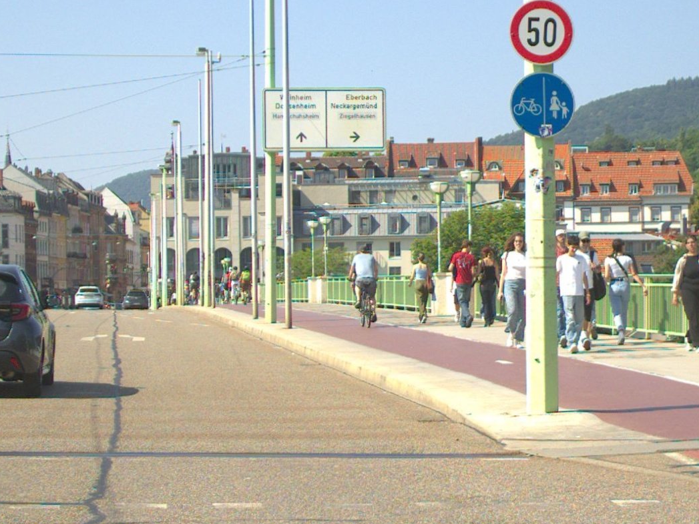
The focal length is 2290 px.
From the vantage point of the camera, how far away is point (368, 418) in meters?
20.9

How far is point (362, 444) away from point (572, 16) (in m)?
4.75

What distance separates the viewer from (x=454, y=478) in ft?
50.9

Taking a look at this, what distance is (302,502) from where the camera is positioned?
14.0 metres

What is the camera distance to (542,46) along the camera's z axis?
20747mm

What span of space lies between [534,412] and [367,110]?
36.7 meters

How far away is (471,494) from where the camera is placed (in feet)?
47.8

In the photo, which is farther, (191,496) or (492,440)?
(492,440)

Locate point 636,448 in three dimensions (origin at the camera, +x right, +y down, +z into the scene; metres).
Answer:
(2.25, 1.45, 17.92)

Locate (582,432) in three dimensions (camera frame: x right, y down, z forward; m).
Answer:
(1.95, 1.41, 19.08)

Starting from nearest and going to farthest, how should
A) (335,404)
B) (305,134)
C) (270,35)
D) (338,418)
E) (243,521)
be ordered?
1. (243,521)
2. (338,418)
3. (335,404)
4. (305,134)
5. (270,35)

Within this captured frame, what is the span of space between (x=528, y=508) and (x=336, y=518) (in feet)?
4.38

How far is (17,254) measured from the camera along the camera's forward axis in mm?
25165

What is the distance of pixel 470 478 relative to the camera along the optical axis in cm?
1553

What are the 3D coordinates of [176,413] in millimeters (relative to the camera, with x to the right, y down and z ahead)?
(-1623, 1416, 21512)

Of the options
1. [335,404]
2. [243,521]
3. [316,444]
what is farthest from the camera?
[335,404]

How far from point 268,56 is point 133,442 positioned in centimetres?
4515

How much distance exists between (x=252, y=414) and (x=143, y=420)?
1362 millimetres

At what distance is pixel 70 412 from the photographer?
2142cm

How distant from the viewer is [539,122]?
2079 centimetres

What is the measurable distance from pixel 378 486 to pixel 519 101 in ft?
21.3

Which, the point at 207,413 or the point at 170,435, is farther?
the point at 207,413

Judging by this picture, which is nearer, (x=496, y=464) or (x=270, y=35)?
(x=496, y=464)
